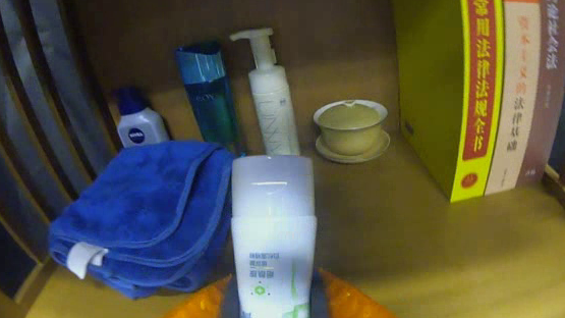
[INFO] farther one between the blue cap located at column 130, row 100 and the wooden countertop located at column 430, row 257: the blue cap
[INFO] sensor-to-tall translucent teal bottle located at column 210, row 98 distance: 36 centimeters
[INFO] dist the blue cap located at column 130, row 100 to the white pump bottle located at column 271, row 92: 18 centimeters
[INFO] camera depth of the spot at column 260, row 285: 11 centimeters
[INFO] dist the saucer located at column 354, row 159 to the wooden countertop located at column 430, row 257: 16 centimeters
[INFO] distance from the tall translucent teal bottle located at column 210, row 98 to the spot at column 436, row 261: 29 centimeters
